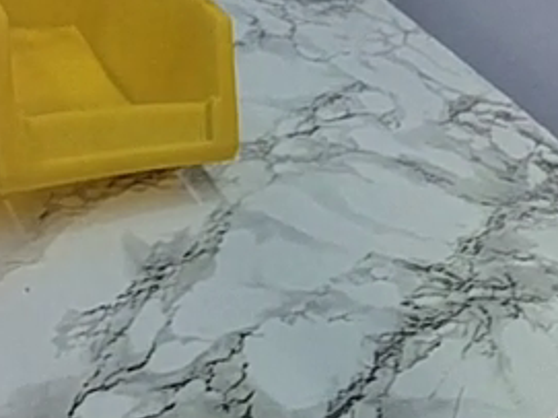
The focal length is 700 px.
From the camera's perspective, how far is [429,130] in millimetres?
489

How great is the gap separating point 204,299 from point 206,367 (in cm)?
3.6

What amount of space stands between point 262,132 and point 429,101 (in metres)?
0.18

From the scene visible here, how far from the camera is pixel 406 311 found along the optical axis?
32.8cm

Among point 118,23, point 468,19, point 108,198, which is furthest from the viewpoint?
point 468,19

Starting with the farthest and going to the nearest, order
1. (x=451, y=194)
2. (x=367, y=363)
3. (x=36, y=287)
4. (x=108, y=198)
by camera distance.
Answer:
1. (x=451, y=194)
2. (x=108, y=198)
3. (x=367, y=363)
4. (x=36, y=287)

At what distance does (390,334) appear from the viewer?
1.019ft

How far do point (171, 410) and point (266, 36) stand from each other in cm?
34.1

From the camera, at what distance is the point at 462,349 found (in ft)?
1.05

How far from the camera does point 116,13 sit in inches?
15.00

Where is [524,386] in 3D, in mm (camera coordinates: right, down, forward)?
(117, 86, 313)

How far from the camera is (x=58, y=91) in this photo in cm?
36.2

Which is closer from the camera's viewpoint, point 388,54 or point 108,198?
point 108,198

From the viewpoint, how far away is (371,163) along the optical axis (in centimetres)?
42.4

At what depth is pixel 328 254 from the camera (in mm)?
340

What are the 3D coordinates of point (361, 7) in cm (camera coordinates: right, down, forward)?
(7.6, -19.6, 65.3)

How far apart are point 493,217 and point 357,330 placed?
6.57 inches

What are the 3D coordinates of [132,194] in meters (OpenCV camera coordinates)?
(-0.069, -0.007, 0.324)

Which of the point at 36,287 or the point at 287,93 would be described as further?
the point at 287,93

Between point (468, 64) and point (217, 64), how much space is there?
452 millimetres

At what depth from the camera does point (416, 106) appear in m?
0.52

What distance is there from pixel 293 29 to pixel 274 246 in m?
0.27

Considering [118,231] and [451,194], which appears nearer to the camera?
[118,231]
